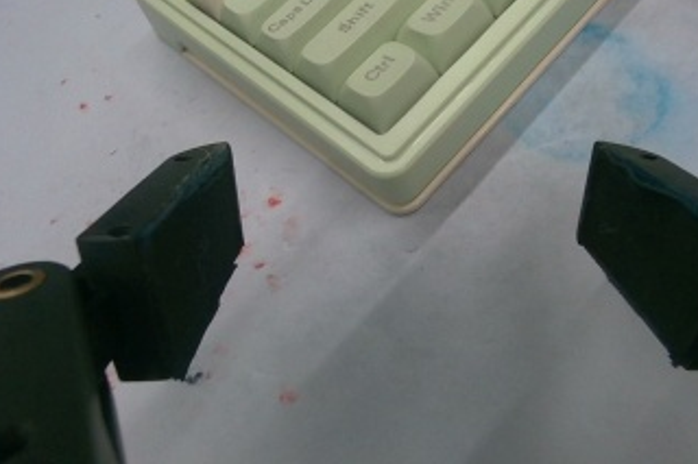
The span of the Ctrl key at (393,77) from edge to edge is 2.2 centimetres.
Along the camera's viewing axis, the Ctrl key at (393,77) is 11.9 centimetres out.
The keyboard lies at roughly 13.1 centimetres from the camera.
